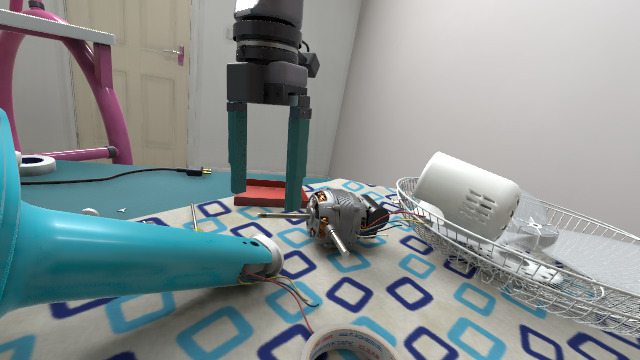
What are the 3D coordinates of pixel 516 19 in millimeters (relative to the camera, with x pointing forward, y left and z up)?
(1121, -788, 643)

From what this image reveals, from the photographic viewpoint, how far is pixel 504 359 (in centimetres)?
28.5

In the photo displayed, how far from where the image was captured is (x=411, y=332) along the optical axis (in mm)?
297

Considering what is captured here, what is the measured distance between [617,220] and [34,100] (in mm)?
3277

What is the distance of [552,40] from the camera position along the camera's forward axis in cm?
99.1

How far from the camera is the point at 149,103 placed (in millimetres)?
2277

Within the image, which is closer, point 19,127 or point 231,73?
point 231,73

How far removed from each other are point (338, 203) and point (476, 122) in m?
1.143

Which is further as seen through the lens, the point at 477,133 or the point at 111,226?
the point at 477,133

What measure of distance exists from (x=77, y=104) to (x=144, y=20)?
821mm

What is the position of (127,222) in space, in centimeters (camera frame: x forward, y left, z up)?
(24.4, 16.8, -3.7)

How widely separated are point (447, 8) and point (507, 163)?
923 mm

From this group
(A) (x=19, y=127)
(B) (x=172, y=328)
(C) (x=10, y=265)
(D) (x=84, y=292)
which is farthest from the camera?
(A) (x=19, y=127)

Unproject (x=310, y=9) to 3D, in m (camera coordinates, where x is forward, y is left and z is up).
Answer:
(2.376, 0.081, 1.449)

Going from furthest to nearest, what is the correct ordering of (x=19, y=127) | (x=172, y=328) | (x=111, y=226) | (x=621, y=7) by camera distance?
(x=19, y=127) → (x=621, y=7) → (x=172, y=328) → (x=111, y=226)

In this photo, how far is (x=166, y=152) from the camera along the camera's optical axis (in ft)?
8.005

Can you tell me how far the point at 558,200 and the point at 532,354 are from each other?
0.872 metres

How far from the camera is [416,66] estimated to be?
1.696 meters

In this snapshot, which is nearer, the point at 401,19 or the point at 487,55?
the point at 487,55

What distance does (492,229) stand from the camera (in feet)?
1.238

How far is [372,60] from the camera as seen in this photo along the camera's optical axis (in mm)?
2217

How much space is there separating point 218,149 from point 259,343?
2.502 meters

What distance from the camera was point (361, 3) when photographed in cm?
247.3
